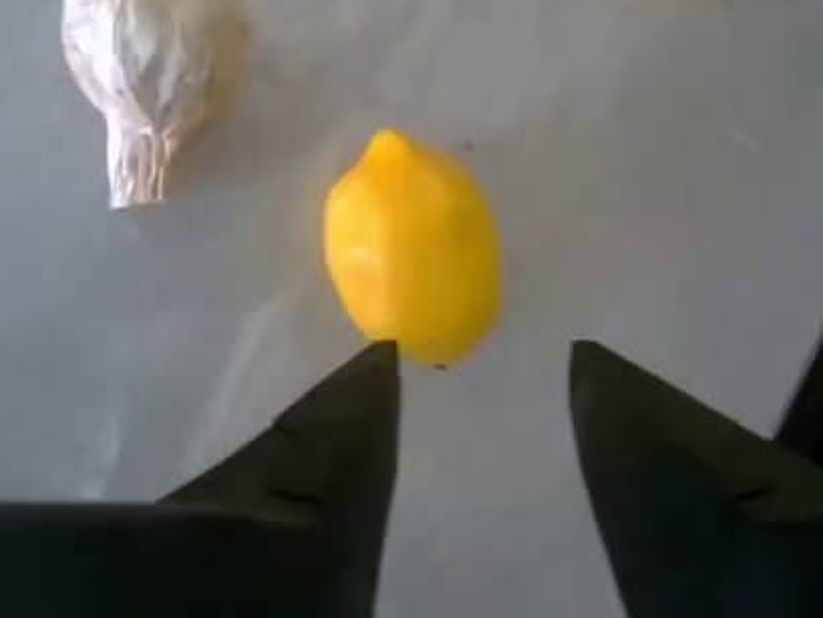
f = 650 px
If the camera were centred on the papery garlic bulb located at 149,51 and should pan to centre the yellow lemon located at 413,250, which pan direction would be an error, right or left?

left

To approach the papery garlic bulb located at 149,51, should a gripper at the image's centre head left or right in the picture?

left

Treating the picture as a map oriented with south at the top, which is further south: the yellow lemon located at 413,250 or the papery garlic bulb located at 149,51?

the papery garlic bulb

